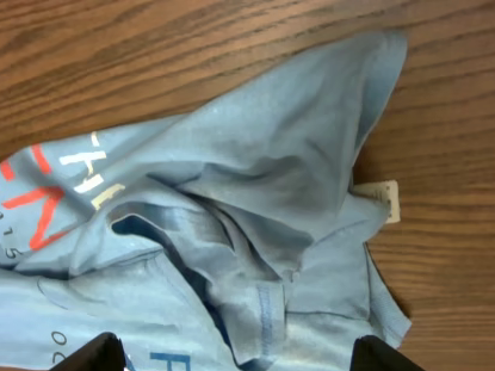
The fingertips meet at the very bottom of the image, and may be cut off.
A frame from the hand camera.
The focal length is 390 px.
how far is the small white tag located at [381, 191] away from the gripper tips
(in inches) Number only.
6.3
